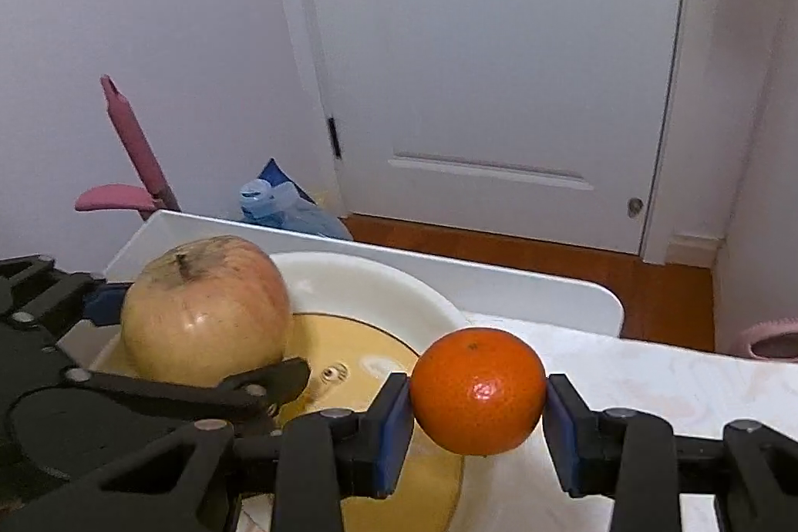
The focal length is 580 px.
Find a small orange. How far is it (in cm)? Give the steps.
Pixel: (480, 384)
Edges: (478, 328), (478, 454)
Span in the image = 454 - 328 = 126 px
Actual span ≈ 3.0 cm
Depth = focal length × actual span / span in the image = 580 × 3.0 / 126 = 13.8 cm
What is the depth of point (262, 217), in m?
0.85
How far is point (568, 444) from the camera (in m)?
0.10
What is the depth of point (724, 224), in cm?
124.1
